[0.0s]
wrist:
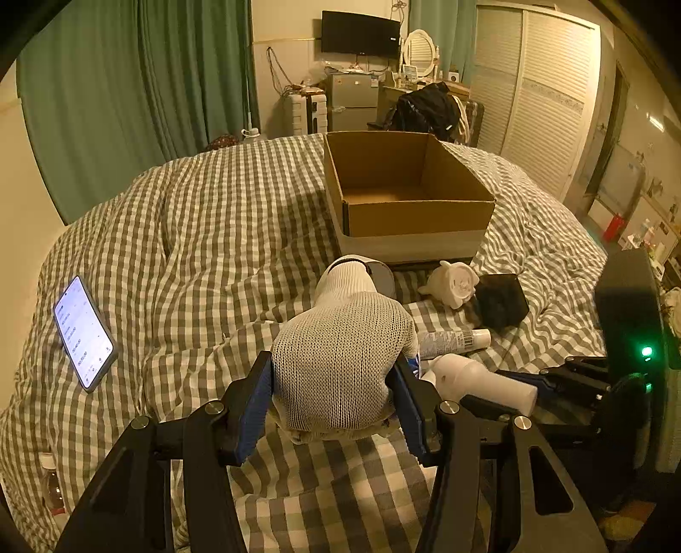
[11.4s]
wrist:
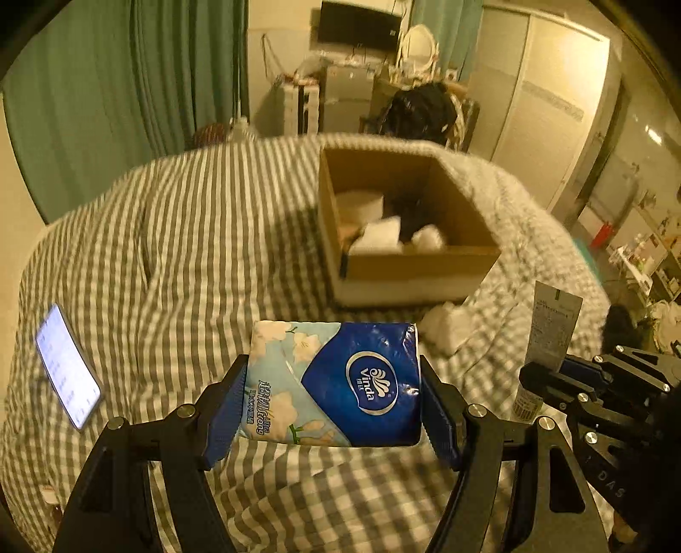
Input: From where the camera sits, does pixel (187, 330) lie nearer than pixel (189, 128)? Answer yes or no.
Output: yes
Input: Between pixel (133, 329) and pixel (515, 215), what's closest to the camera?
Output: pixel (133, 329)
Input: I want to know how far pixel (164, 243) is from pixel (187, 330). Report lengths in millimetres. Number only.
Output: 166
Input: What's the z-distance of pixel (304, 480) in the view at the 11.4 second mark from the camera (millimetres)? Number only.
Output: 153
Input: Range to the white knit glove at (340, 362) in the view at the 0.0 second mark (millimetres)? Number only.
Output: 102
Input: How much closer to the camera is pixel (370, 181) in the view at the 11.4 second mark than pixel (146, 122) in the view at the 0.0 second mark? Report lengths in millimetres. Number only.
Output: 966
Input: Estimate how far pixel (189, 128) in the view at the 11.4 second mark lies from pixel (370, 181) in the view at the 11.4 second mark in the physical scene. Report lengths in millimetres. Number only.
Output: 2192
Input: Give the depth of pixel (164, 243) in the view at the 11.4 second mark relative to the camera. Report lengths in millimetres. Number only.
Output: 347
